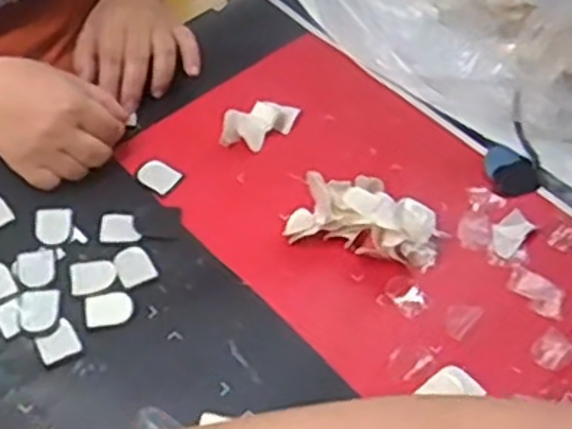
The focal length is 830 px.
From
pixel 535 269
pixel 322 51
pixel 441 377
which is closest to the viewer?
pixel 441 377

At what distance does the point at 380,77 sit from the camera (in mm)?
703

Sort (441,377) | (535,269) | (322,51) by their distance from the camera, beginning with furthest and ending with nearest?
(322,51) > (535,269) > (441,377)

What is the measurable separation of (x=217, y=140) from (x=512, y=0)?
0.282 metres

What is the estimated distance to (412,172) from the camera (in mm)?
636

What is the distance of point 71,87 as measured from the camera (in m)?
0.588

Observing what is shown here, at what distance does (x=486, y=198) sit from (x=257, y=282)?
189 millimetres

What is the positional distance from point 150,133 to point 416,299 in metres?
0.239

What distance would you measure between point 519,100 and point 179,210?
0.882 ft

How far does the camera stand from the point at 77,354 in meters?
0.529

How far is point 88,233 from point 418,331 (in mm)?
237

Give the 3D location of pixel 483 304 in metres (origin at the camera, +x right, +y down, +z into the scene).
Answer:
(0.133, 0.060, 0.571)

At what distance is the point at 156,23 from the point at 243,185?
6.22 inches

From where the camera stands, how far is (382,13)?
0.682 metres

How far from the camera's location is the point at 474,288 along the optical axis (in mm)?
580

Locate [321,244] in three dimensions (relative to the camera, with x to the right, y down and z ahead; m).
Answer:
(0.025, 0.021, 0.585)

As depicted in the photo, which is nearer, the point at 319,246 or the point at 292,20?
the point at 319,246

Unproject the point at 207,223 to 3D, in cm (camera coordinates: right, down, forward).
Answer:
(-5.6, 0.6, 59.5)

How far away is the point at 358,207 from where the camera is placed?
0.574 metres

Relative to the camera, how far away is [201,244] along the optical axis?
1.922 feet

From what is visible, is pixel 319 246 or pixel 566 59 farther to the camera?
pixel 566 59

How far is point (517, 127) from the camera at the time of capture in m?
0.645

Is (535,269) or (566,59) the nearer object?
(535,269)
